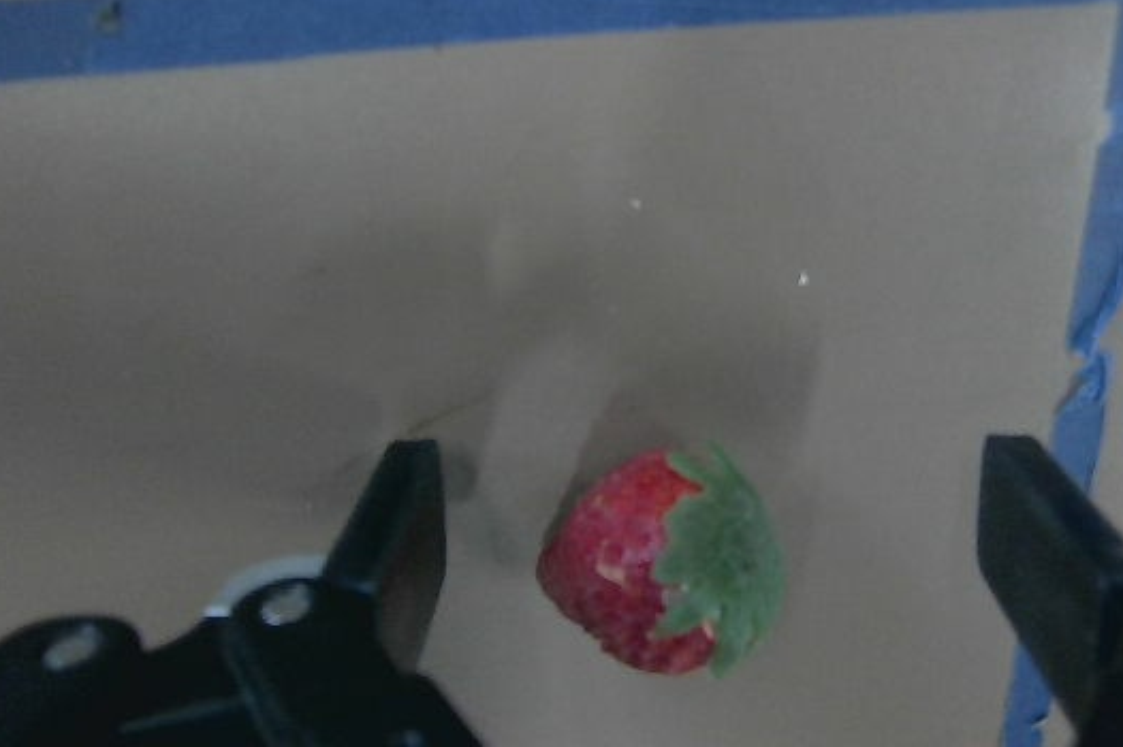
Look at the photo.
The span of the strawberry near 660,564 from edge to edge is 3.1 centimetres.
